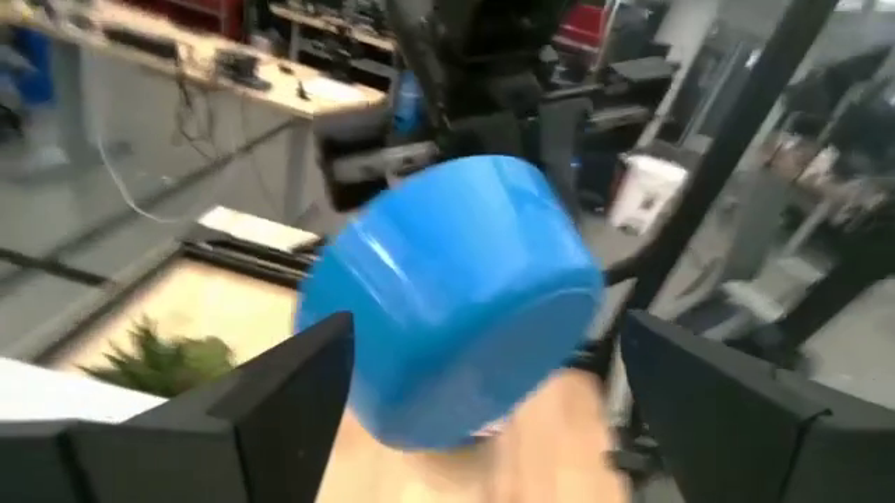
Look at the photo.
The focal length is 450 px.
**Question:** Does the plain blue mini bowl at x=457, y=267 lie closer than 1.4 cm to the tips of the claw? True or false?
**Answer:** False

